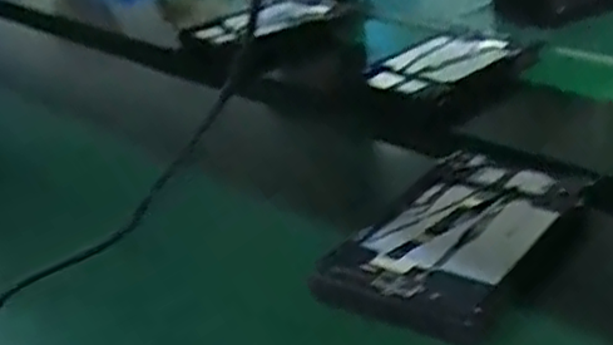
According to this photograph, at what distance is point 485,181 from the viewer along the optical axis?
724 mm

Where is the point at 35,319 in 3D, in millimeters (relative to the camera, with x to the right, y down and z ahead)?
(-236, 132, 724)

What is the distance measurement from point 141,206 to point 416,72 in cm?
48.8

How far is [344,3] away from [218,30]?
0.221 m

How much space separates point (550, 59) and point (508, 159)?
0.965 feet

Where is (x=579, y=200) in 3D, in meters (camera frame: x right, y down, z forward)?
(0.242, 0.023, 0.672)

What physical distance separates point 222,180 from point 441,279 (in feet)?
2.164

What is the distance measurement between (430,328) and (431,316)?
11 mm

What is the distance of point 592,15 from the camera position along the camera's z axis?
114.3cm

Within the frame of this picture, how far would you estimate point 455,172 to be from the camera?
751 mm

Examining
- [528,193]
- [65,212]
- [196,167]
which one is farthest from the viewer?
[196,167]

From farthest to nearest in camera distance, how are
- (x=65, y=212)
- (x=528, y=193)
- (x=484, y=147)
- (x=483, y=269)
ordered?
(x=65, y=212)
(x=484, y=147)
(x=528, y=193)
(x=483, y=269)

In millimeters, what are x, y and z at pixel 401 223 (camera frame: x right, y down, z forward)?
(84, 45, 680)

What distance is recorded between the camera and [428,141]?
1007 mm

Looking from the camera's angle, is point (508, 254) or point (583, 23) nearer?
point (508, 254)

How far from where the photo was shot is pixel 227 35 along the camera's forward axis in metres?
1.284

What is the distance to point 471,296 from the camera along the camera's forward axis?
1.899 ft

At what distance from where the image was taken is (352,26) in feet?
4.539

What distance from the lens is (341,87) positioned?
1470mm

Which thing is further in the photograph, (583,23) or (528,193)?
(583,23)

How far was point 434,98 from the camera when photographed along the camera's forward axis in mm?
989

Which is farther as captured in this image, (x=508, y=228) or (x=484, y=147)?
(x=484, y=147)

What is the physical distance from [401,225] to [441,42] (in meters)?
0.479
